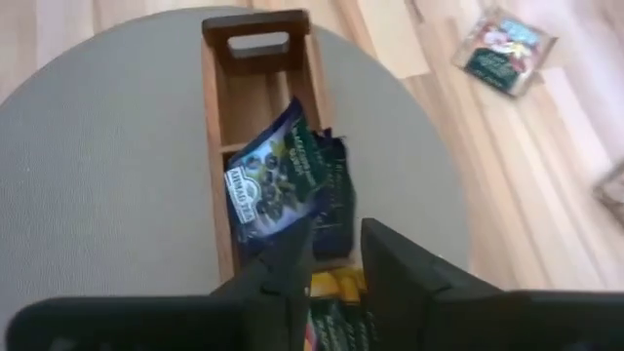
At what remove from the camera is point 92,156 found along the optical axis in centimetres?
23.6

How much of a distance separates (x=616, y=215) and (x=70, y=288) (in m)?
0.403

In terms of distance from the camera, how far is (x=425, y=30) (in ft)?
0.926

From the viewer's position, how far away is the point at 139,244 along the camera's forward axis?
220mm

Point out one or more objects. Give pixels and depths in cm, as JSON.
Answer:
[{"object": "tray", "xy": [219, 116], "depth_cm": 20.0}]

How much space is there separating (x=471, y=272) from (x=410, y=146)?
0.103 meters

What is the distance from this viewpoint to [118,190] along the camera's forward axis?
0.230 meters

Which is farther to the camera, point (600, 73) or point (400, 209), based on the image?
point (600, 73)

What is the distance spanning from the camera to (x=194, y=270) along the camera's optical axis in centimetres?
21.8

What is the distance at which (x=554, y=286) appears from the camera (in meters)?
0.228

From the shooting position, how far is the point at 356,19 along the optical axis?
11.09 inches

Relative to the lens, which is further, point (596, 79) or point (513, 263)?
point (596, 79)

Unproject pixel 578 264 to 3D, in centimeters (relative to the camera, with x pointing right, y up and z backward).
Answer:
(20.0, -6.5, -23.3)

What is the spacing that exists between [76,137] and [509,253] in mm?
337

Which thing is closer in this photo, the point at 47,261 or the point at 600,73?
the point at 47,261

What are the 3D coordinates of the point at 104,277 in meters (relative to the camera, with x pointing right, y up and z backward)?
(-0.139, -0.068, -0.213)

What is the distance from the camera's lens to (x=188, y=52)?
263mm

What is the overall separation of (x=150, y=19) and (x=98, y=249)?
193 millimetres
